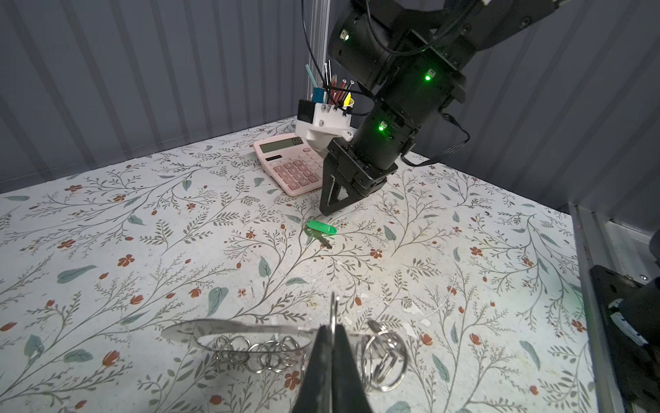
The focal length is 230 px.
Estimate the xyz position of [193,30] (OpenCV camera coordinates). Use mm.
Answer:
(-270, -323, 456)

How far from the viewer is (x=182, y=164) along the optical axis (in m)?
0.443

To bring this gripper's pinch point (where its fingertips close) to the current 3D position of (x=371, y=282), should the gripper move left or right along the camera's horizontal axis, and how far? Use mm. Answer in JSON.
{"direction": "right", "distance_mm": 53}

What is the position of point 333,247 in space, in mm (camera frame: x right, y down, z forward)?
(5, 54, 332)

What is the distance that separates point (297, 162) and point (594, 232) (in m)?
0.577

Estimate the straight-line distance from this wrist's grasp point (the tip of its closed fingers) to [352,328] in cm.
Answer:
17.1

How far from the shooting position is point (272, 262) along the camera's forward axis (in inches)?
11.83

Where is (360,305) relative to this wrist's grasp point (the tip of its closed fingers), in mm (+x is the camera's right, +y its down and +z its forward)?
(35, 56, 175)

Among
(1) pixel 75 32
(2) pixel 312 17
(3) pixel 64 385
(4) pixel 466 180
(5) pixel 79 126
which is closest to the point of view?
(3) pixel 64 385

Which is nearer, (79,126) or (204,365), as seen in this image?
(204,365)

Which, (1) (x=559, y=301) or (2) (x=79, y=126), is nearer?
(1) (x=559, y=301)

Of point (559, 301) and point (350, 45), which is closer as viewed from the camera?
point (350, 45)

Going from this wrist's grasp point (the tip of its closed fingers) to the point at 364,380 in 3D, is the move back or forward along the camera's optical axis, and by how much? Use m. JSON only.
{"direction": "forward", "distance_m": 0.120}

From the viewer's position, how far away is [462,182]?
0.522 meters

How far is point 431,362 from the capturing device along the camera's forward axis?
23.1cm

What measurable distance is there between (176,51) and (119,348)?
0.479 meters

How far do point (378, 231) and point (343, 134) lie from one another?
0.155m

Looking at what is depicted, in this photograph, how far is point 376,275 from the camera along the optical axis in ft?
0.999

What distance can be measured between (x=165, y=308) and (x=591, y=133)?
2.429 feet

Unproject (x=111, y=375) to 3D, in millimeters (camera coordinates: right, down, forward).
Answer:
(-184, 132, 194)

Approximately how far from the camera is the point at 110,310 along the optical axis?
0.233 metres

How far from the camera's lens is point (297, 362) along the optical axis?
21.8cm

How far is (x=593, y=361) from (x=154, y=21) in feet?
2.520

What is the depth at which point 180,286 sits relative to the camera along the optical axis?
261mm

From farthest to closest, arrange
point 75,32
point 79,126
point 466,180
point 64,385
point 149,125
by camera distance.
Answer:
1. point 466,180
2. point 149,125
3. point 79,126
4. point 75,32
5. point 64,385

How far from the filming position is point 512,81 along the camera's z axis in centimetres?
48.1

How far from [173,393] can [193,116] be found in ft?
1.655
